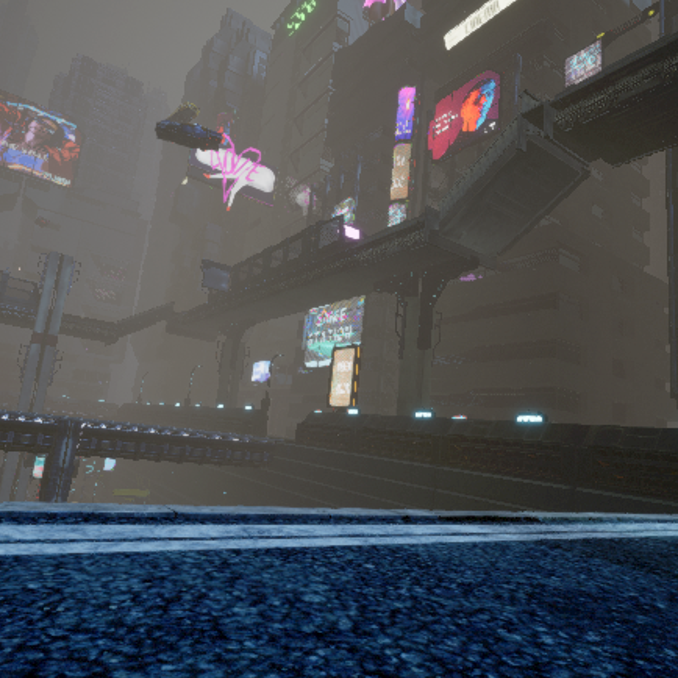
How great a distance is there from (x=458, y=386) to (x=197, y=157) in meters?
52.6

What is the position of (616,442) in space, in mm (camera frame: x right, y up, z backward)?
(8956, -3388, -17091)

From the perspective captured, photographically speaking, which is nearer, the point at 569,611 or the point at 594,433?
the point at 569,611

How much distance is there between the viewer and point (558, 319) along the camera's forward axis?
31447 mm

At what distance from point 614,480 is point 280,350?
169 ft

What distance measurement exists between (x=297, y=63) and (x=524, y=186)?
219 ft

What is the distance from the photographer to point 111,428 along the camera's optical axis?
26623mm

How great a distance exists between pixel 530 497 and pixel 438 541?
54.6ft

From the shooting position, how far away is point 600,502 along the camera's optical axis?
16.5 m

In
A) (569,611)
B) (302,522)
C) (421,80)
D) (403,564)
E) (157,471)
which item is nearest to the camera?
(569,611)

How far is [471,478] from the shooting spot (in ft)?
67.0

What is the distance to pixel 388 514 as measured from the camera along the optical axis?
425cm

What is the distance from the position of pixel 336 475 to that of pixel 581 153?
792 inches

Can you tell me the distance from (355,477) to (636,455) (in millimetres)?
13165

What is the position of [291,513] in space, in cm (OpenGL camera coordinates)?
(-37, -129, -369)

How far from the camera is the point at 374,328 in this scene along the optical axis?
4609cm

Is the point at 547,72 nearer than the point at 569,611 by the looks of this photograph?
No

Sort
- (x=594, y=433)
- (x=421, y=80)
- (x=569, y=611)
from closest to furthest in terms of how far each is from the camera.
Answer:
(x=569, y=611)
(x=594, y=433)
(x=421, y=80)

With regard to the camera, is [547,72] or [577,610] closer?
[577,610]

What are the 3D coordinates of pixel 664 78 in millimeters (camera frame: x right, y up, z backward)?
(11387, 9181, -18660)

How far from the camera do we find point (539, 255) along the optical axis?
34102 mm

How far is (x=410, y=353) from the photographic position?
29.0 m

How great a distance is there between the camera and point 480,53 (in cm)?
4166
